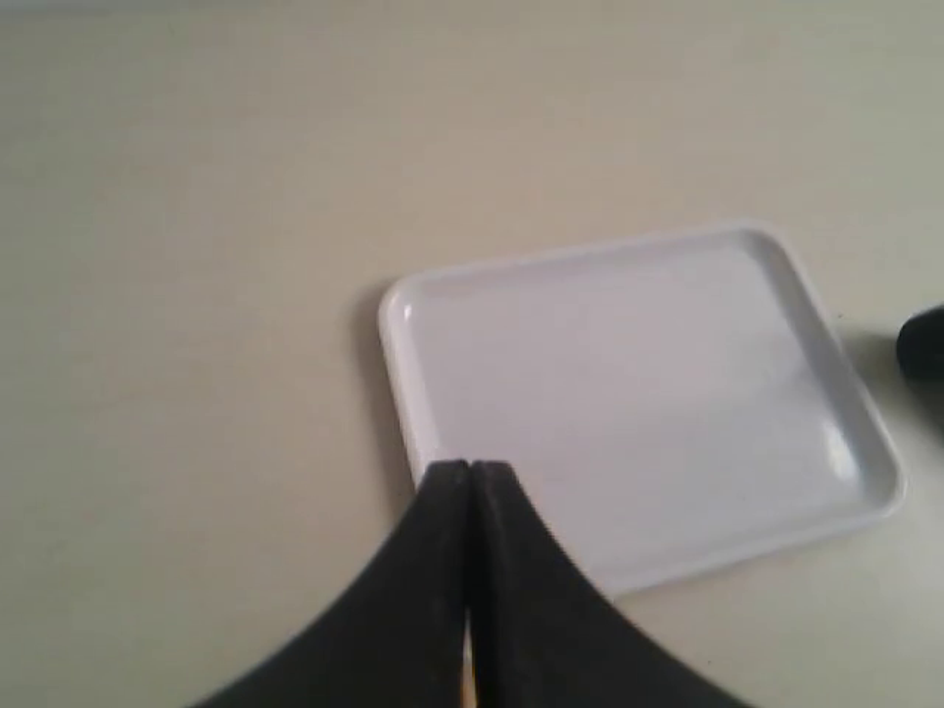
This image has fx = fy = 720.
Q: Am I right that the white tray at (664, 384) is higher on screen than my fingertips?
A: Yes.
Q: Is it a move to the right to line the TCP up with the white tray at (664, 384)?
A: yes
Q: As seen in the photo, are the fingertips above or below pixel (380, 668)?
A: Above.
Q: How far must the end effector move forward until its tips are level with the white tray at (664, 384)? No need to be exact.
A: Approximately 27 cm.
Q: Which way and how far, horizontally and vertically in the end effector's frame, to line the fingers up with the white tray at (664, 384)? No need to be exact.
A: Right: 11 cm, then down: 10 cm.
